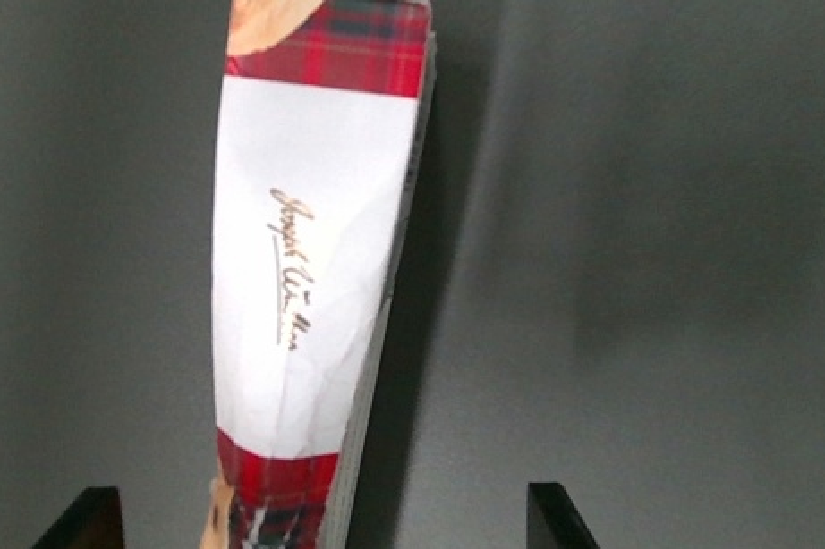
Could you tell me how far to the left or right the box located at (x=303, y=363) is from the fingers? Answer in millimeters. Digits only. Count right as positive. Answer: -1
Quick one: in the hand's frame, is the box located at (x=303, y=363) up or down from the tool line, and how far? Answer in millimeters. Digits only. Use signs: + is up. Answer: +37
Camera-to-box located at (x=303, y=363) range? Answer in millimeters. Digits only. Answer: 135
